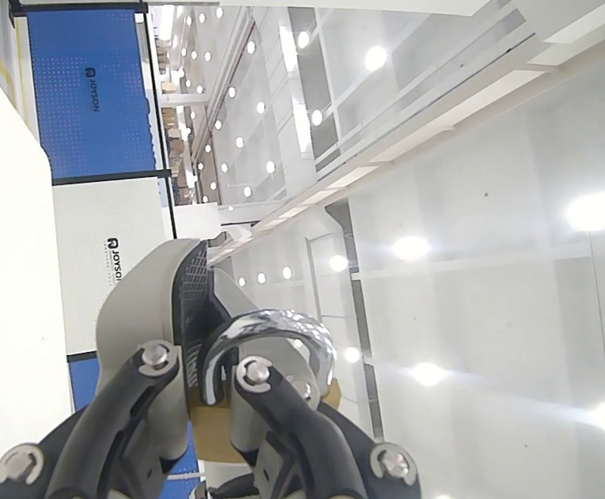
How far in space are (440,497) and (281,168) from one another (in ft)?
24.580

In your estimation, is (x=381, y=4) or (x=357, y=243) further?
(x=357, y=243)

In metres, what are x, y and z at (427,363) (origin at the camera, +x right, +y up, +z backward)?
(2.255, -2.086, -7.345)

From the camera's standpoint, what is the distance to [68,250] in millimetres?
2882

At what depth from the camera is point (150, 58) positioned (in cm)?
325.4

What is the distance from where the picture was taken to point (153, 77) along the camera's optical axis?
3.250 m

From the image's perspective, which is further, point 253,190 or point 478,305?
point 253,190

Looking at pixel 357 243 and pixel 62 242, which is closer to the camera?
pixel 62 242

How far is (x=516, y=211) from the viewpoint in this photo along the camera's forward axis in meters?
5.725

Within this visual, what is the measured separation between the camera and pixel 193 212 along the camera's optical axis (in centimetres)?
937.5

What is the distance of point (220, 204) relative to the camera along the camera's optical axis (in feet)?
32.249

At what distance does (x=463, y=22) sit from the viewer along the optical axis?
17.130 ft

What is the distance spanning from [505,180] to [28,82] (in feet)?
19.029

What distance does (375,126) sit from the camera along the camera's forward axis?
6.751 metres

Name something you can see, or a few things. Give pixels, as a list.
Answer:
- silver shackle [268,325]

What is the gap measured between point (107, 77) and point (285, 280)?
7.388 metres

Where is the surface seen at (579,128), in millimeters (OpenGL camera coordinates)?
(3102, 1358, -4941)

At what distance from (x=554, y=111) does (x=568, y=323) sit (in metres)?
2.603
